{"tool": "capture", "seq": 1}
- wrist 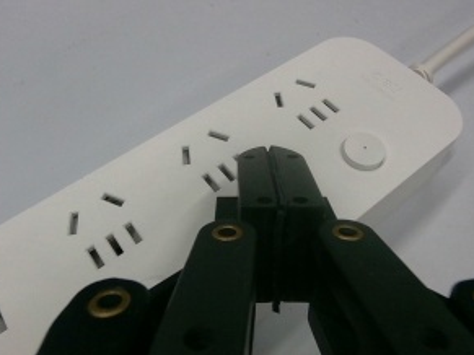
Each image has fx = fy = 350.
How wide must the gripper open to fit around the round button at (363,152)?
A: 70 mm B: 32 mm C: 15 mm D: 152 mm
C
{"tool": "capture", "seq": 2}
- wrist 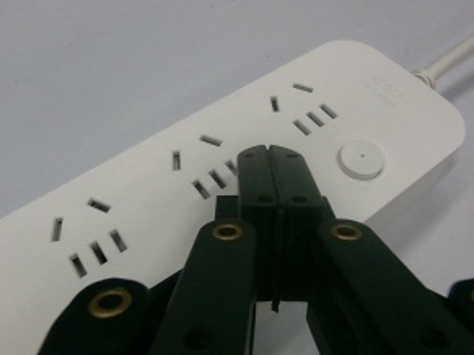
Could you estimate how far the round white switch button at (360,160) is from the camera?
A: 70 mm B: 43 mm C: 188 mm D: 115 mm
D
